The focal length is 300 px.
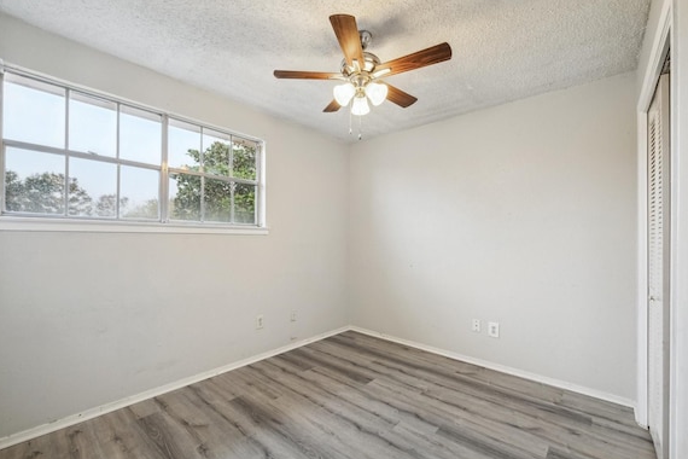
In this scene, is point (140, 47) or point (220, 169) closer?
point (140, 47)

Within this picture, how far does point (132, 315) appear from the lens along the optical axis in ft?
7.08

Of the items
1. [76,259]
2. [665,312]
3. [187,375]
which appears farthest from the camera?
[187,375]

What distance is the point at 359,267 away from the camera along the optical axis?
3.98 m

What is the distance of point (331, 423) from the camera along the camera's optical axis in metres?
1.98

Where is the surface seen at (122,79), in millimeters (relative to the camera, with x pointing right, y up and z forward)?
(-1642, 1107, 2163)

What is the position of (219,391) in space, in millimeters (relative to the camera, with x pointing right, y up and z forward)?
(-1015, -1313, 2330)

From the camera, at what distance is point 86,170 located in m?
2.01

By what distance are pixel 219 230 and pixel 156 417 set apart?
4.88 feet

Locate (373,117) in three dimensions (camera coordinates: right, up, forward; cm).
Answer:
(30, 119, 326)

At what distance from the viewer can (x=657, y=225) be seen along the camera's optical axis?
187 centimetres

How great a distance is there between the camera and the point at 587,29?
1.93 meters

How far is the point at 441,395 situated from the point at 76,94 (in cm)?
347

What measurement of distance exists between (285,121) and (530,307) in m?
3.05

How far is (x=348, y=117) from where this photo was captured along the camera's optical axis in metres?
3.26

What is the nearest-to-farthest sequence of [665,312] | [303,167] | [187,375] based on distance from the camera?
1. [665,312]
2. [187,375]
3. [303,167]

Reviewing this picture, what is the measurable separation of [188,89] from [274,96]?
724 mm

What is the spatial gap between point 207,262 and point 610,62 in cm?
349

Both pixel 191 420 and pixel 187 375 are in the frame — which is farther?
pixel 187 375

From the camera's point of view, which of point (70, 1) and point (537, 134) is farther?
point (537, 134)

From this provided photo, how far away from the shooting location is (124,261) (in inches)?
83.7

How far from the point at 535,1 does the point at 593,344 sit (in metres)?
2.46

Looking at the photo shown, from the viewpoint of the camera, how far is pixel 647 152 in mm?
2122
